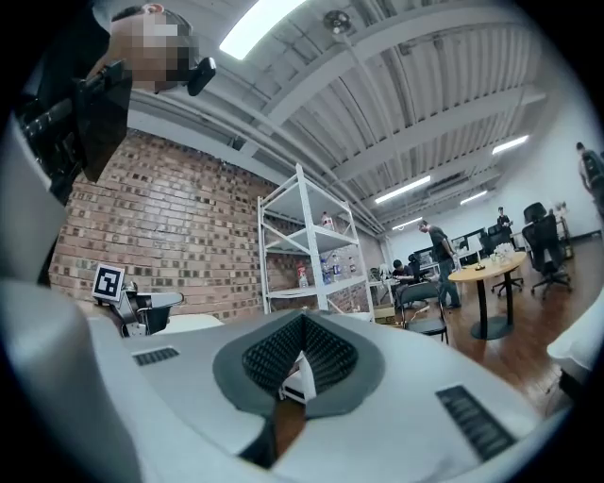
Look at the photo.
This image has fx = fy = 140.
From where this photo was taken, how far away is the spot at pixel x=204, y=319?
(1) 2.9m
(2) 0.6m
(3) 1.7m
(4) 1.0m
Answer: 2
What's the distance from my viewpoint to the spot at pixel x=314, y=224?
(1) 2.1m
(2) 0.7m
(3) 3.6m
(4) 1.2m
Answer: 1
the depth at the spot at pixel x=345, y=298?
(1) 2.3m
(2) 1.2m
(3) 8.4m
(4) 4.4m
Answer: 1
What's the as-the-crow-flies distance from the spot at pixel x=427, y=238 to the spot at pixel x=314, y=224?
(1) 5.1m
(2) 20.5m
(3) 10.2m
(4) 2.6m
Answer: 1
